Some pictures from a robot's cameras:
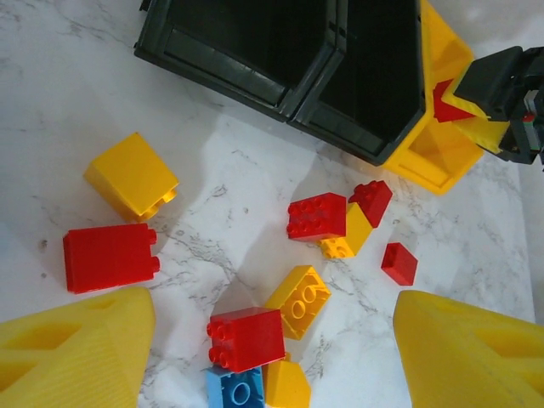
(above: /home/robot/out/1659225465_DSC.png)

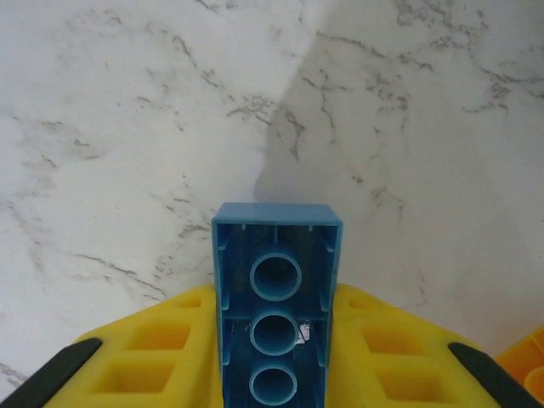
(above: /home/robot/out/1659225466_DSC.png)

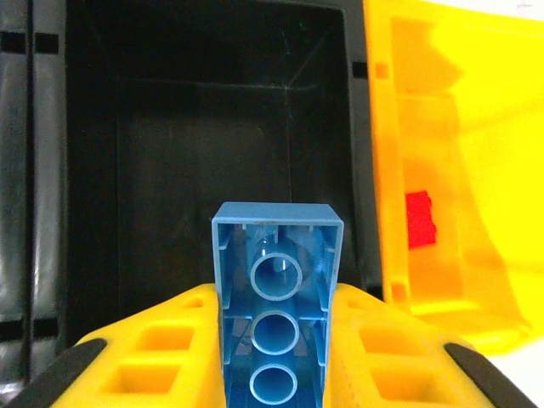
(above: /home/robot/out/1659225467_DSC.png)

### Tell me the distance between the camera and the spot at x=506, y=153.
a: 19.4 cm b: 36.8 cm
a

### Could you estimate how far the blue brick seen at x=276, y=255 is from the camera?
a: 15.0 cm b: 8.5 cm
b

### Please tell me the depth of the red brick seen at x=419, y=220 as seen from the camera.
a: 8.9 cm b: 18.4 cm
b

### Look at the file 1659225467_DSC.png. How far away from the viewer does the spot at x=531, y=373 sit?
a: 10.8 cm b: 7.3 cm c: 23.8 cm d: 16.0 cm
c

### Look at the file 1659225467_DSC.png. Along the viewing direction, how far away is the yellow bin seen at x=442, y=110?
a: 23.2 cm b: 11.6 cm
a

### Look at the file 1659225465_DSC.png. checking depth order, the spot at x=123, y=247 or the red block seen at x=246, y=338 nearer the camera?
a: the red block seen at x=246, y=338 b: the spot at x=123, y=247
b

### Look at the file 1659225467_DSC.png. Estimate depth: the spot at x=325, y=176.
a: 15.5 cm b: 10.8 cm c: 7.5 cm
a

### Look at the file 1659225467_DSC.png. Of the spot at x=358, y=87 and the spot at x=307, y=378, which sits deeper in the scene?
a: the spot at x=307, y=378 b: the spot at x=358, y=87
b

